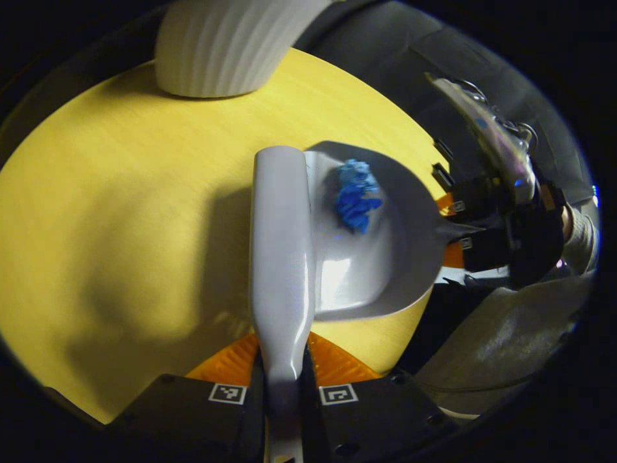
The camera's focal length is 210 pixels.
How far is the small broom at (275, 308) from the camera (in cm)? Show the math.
Real size ≈ 3.0 cm
Opposite edges: (252, 308), (314, 308)
Apparent size = 314 − 252 = 62 px
Distance = focal length × real size / apparent size = 210 × 3.0 / 62 = 10.2 cm
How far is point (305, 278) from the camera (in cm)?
9.7
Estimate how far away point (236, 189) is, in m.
0.190
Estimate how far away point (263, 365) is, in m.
0.088
